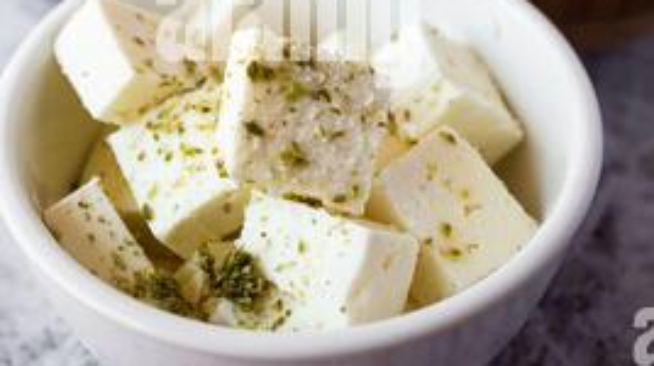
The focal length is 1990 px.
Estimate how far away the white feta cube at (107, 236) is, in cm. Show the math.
Edge pixels: (70, 192), (138, 295)
Real size: about 2.4 cm
Size in the image = sqrt((138 - 70)^2 + (295 - 192)^2) = 123 px
Depth = focal length * real size / size in the image = 1990 * 2.4 / 123 = 38.8 cm
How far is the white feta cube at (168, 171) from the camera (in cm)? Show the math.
Edge pixels: (157, 105), (225, 239)
Real size: about 2.9 cm
Size in the image = sqrt((225 - 157)^2 + (239 - 105)^2) = 150 px
Depth = focal length * real size / size in the image = 1990 * 2.9 / 150 = 38.5 cm
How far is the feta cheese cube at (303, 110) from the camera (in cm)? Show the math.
Edge pixels: (221, 85), (388, 135)
Real size: about 3.3 cm
Size in the image = sqrt((388 - 221)^2 + (135 - 85)^2) = 174 px
Depth = focal length * real size / size in the image = 1990 * 3.3 / 174 = 37.7 cm
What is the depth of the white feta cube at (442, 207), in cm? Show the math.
Edge pixels: (399, 154), (487, 277)
Real size: about 2.9 cm
Size in the image = sqrt((487 - 399)^2 + (277 - 154)^2) = 151 px
Depth = focal length * real size / size in the image = 1990 * 2.9 / 151 = 38.2 cm
